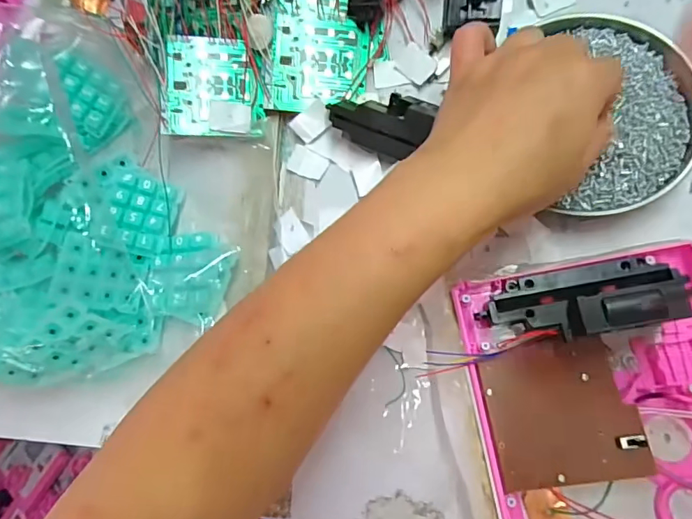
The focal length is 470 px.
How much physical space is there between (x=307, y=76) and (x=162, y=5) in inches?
4.61

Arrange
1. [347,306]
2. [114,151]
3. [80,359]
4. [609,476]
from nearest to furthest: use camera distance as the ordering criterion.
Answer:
1. [347,306]
2. [609,476]
3. [80,359]
4. [114,151]

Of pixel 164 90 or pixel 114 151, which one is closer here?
pixel 164 90

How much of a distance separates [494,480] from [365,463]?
8.6 centimetres

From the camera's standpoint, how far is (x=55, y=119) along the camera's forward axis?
0.356 metres

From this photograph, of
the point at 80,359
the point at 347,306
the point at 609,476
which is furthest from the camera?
the point at 80,359

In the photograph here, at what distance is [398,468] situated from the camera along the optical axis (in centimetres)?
30.3

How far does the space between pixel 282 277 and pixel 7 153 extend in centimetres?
25.0

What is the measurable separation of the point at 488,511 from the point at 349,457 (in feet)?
0.303

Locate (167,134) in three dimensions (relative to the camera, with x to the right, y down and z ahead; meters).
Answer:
(-0.127, -0.088, 0.333)

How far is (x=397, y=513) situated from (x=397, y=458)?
0.032 m

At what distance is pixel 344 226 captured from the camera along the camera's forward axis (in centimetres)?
22.5

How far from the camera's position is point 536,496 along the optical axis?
25.6cm

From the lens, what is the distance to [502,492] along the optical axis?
25.3 cm

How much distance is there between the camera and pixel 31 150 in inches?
13.41

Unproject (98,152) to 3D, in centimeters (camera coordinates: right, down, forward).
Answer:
(-19.2, -8.3, 36.4)

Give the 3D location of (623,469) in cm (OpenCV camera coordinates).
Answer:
(14.1, 10.7, 24.4)

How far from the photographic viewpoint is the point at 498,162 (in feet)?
0.708

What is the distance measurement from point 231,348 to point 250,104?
210mm

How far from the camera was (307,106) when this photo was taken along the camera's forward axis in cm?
34.9

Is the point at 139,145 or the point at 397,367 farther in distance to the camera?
the point at 139,145

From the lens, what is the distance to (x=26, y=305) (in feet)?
0.960

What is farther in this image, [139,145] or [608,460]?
[139,145]
